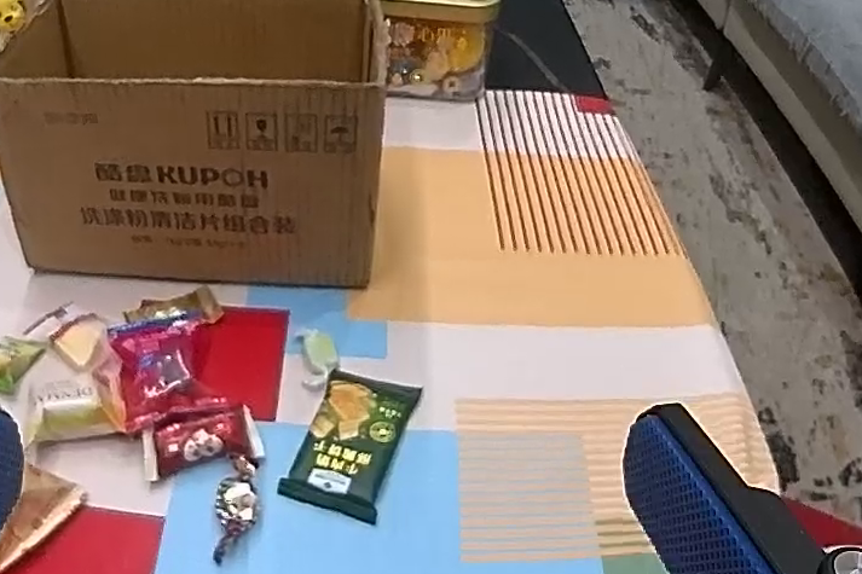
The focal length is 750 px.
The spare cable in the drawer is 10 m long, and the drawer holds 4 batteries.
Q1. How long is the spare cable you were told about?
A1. 10 m

Q2. How wide must the gripper open to fit around the flat dark-green pouch at (353, 446)? (in millimeters) Answer in JSON.
A2. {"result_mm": 48}

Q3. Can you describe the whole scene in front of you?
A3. An open cardboard box stands on a table covered with a colorful patterned cloth, with a group of wrapped snacks and candies in front of it. A clear container with a gold-colored rim sits behind the box, and a patterned rug and part of a gray sofa are visible to the right. Blue textured gripper fingers show at the edges of the view.

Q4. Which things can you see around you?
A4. I can see an open cardboard box, several wrapped snacks and candies, a clear container with a gold-colored rim, a patterned tablecloth, a rug, part of a gray sofa and blue gripper fingers.

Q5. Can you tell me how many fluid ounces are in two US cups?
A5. Two US cups contain 16 US fluid ounces.

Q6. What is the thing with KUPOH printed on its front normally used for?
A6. It is a cardboard box, normally used for packing, shipping or storing goods.

